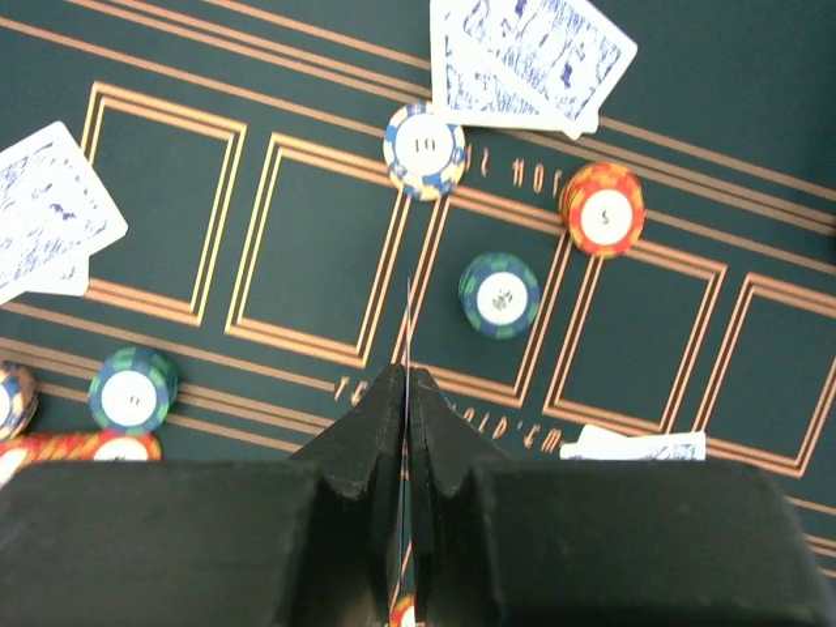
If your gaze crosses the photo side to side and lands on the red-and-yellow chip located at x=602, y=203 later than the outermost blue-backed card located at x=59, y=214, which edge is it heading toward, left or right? right
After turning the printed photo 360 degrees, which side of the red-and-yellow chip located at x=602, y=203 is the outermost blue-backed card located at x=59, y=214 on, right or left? left
